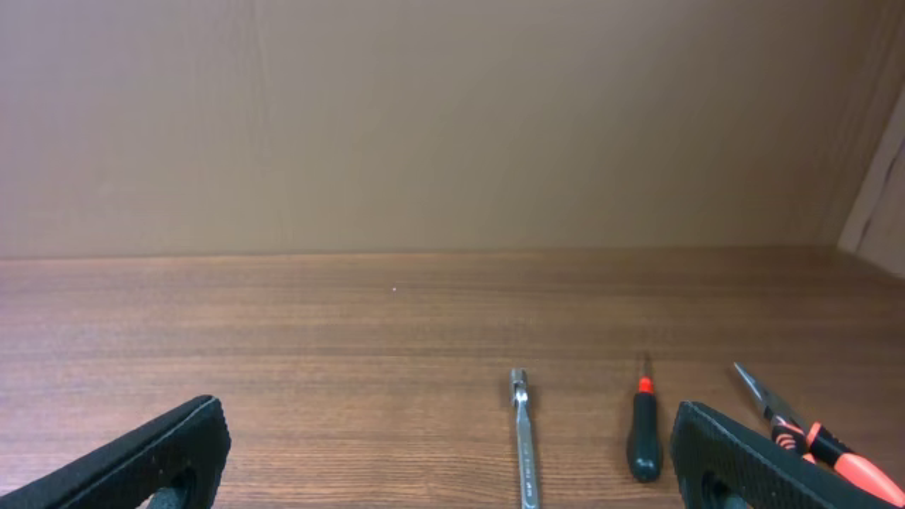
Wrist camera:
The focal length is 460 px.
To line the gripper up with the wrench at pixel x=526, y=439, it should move 2 inches to the right and 7 inches down.
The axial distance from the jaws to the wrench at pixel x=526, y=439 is 7 inches.
